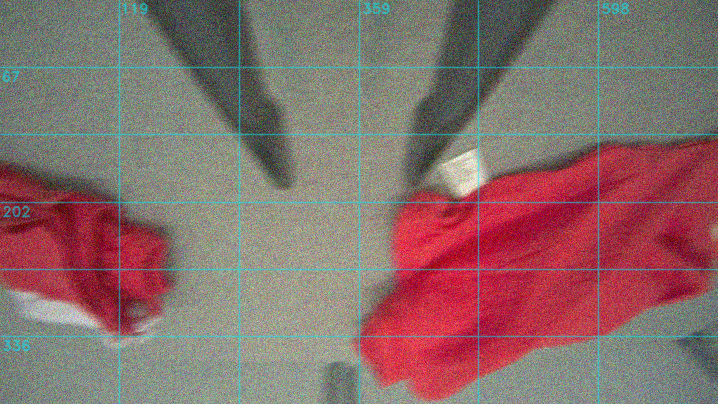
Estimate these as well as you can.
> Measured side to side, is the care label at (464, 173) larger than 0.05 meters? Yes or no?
No
